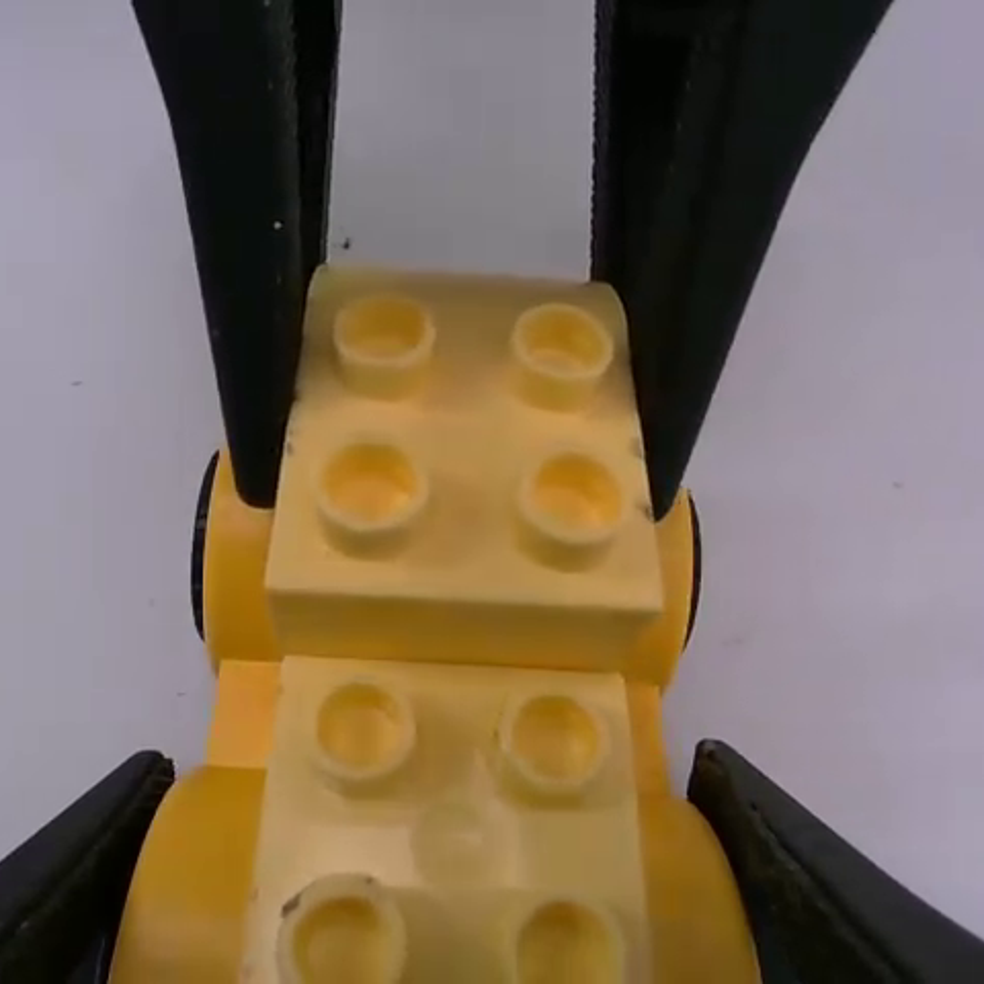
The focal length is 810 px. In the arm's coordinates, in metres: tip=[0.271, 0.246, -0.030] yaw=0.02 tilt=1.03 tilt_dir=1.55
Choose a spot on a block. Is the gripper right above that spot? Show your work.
Block: at (449, 839)
Going straight down, the gripper lands at: (424, 796)
Gap right in the picture ≈ 0.000 m
Gap up in the picture ≈ -0.010 m
Picture right, in the arm's axes = (cos(yaw), sin(yaw)) = (cos(0.02), sin(0.02)) = (1.000, 0.020)
Picture up, in the arm's axes = (-sin(yaw), cos(yaw)) = (-0.020, 1.000)
Move = gap right × picture right + gap up × picture up = 0.000 × (1.000, 0.020) + (-0.010) × (-0.020, 1.000) = (0.000, -0.010) m
Goal = tip + move = (0.271, 0.246) + (0.000, -0.010) = (0.271, 0.236) m
Distance to move = √(0.000² + (-0.010)²) = 0.010 m
Lined up (within 0.02 m)? 0.010 < 0.02, so yes
